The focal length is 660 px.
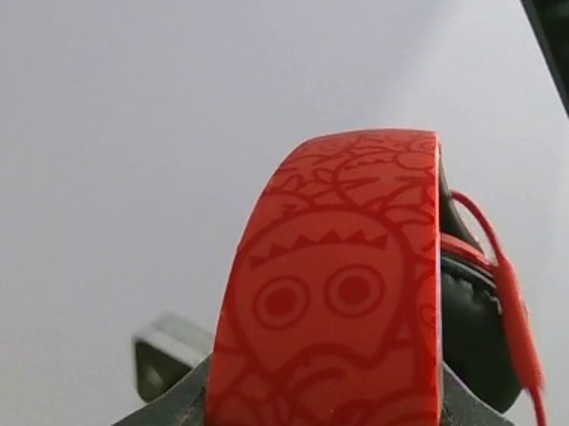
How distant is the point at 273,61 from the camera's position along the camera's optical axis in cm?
72.6

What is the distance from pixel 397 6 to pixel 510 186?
0.820 ft

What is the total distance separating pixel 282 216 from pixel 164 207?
0.615 meters

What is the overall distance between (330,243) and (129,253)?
633 millimetres

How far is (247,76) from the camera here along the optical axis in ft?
2.371

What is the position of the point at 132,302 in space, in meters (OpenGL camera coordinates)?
(-0.162, -0.099, -0.724)

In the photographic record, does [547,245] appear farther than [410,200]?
Yes

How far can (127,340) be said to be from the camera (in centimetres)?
72.7

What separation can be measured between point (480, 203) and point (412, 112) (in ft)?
0.453

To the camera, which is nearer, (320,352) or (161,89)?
(320,352)

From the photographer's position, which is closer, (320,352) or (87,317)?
(320,352)

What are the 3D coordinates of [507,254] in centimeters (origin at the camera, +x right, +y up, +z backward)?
(27.8, -5.1, -78.9)

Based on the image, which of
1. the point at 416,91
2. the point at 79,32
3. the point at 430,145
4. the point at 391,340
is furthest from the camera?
the point at 416,91

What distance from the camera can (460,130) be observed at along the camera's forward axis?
2.514 ft

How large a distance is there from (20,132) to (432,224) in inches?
25.76

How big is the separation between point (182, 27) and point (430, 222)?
0.641 m

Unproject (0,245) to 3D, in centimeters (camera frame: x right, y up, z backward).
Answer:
(-28.6, -3.5, -69.8)

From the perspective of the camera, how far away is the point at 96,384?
725mm

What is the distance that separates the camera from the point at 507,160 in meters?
0.779

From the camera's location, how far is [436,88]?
29.79 inches

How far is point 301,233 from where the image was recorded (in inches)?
4.50

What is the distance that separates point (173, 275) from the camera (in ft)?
2.391

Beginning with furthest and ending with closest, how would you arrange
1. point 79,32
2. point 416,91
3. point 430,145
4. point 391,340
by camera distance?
point 416,91
point 79,32
point 430,145
point 391,340
